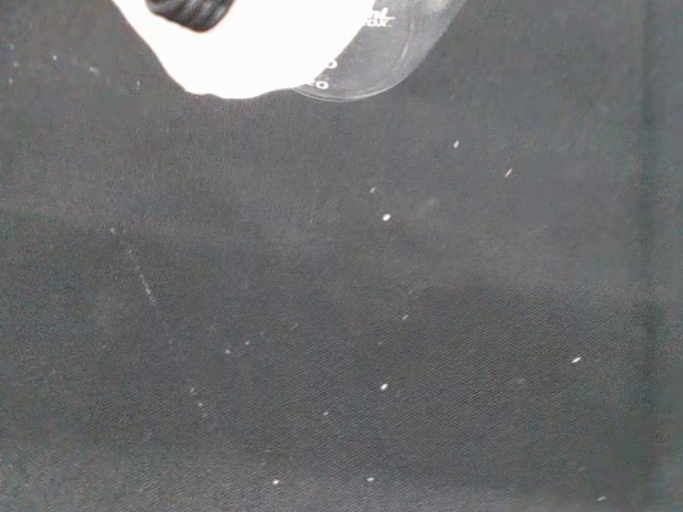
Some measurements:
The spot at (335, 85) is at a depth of 24.5 cm.
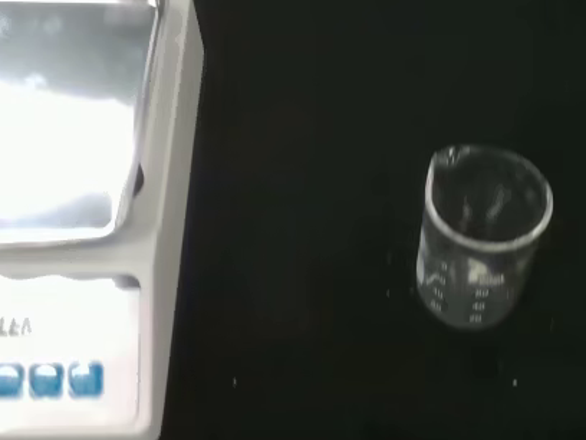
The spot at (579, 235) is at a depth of 43.4 cm.
